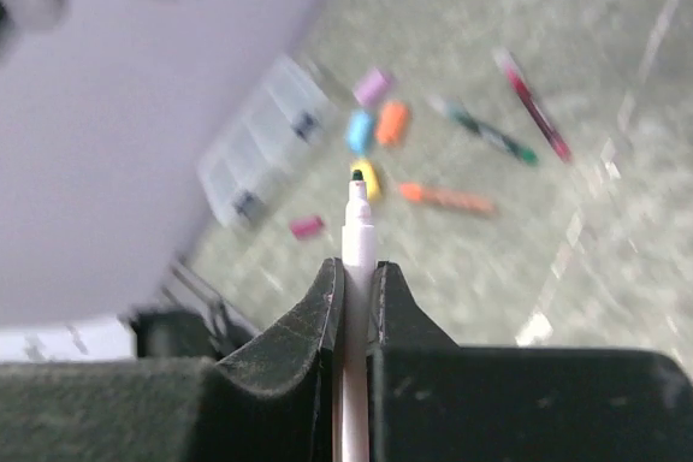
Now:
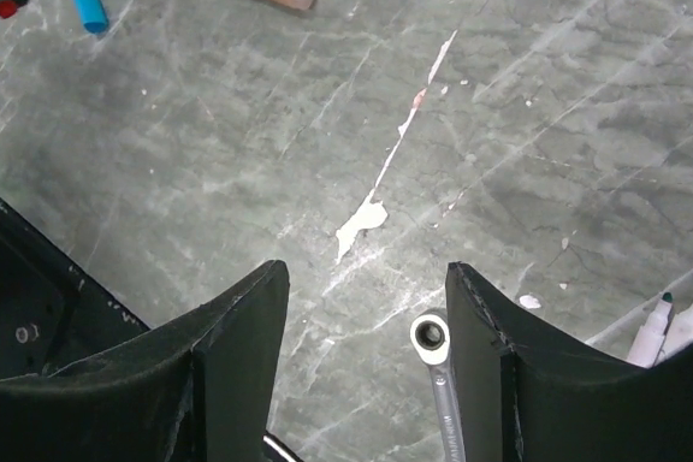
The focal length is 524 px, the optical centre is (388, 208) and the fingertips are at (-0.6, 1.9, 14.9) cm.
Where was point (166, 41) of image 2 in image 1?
[407, 241]
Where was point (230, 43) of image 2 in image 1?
[444, 237]
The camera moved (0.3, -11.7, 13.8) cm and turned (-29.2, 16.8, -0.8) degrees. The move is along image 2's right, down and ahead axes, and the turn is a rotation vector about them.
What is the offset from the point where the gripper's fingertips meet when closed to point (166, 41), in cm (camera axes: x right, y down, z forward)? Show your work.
In image 1: (407, 241)
Lens distortion: small
Without the rotation = (407, 241) rotated by (29.2, -16.8, 0.8) degrees = (242, -50)
Parallax in y = -50 - 41 = -91 px
Pixels from centre = -50 - 208 = -258 px
Depth = (focal length * move down - pixels from centre * move ahead) / parallax = (524 * (-11.7) - (-258) * 13.8) / (-91) = (-6130.8 - (-3560.4)) / (-91) = -2570.4 / (-91) = 28.2 cm
Right of the camera = (x - centre x) * depth / focal length = (166 - 388) * 28.2 / 524 = -11.9 cm
Down from the camera = (y - centre y) * depth / focal length = (41 - 208) * 28.2 / 524 = -9.0 cm
Offset = (right, down, depth) - fingertips = (-11.9, -9.0, 28.2) - (-0.6, 1.9, 14.9) = (-11.3, -10.9, 13.3) cm
Between the fingers? no
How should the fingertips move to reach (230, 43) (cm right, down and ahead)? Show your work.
In image 1: (444, 237)
Lens distortion: small
Without the rotation = (444, 237) rotated by (29.2, -16.8, 0.8) degrees = (285, -52)
Parallax in y = -52 - 43 = -95 px
Pixels from centre = -52 - 208 = -260 px
Depth = (focal length * move down - pixels from centre * move ahead) / parallax = (524 * (-11.7) - (-260) * 13.8) / (-95) = (-6130.8 - (-3588)) / (-95) = -2542.8 / (-95) = 26.8 cm
Right of the camera = (x - centre x) * depth / focal length = (230 - 388) * 26.8 / 524 = -8.1 cm
Down from the camera = (y - centre y) * depth / focal length = (43 - 208) * 26.8 / 524 = -8.4 cm
Offset = (right, down, depth) - fingertips = (-8.1, -8.4, 26.8) - (-0.6, 1.9, 14.9) = (-7.5, -10.3, 11.9) cm
Between the fingers? no
